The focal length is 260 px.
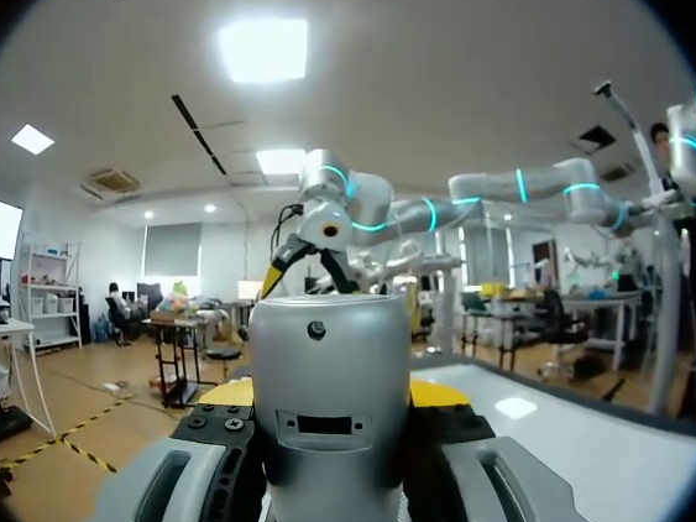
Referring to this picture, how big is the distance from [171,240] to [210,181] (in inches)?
70.71

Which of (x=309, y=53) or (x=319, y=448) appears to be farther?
(x=309, y=53)

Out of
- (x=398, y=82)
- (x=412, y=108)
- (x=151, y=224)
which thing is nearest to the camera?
(x=398, y=82)

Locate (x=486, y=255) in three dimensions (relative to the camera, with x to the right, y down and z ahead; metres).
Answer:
(2.806, -0.128, 4.792)

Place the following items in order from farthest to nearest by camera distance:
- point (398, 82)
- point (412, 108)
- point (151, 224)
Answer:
1. point (151, 224)
2. point (412, 108)
3. point (398, 82)

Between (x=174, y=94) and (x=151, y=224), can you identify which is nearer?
(x=174, y=94)

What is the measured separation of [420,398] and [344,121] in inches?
109.08

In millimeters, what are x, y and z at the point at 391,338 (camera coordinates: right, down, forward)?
(13, 22, 74)

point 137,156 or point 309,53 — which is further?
point 137,156

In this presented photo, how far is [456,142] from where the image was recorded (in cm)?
272.2

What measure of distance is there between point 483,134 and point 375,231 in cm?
274.5

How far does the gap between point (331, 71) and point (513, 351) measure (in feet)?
9.24

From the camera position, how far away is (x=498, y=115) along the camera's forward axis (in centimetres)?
206.3

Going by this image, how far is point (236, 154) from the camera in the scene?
2.83 meters

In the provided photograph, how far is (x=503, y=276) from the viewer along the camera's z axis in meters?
4.68

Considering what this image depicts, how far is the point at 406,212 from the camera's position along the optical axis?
66.3 cm

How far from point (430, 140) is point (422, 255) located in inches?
73.91

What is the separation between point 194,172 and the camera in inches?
120.75

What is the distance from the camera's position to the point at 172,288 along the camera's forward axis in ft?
6.30

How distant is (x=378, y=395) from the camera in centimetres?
6.8

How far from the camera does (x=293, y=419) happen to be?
2.56 inches

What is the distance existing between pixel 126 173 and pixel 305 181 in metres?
3.84

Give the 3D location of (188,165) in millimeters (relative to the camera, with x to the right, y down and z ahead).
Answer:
(-2090, -1290, 2836)
